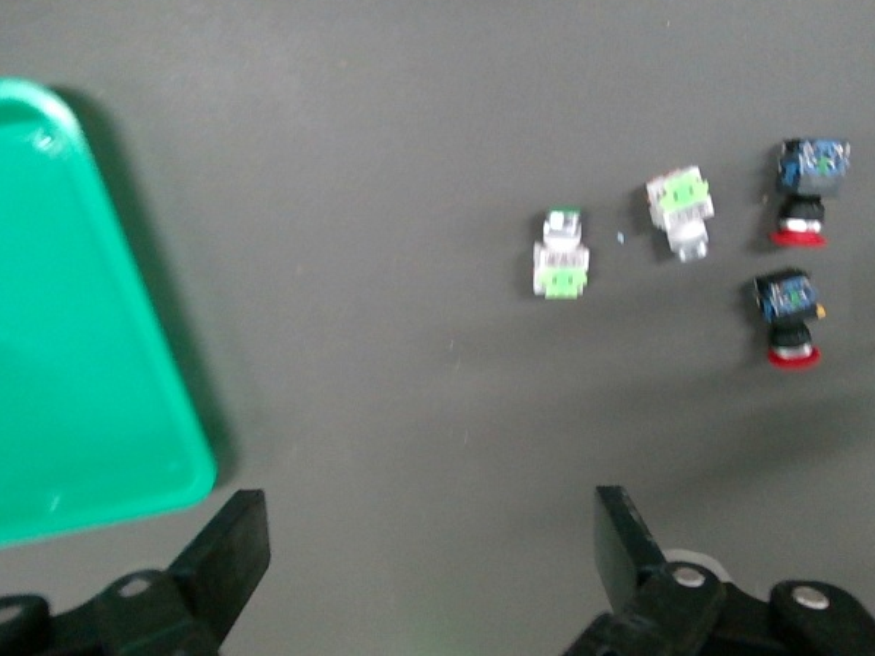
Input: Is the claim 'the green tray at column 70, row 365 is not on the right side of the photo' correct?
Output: Yes
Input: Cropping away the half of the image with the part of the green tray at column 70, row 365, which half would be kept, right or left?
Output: Right
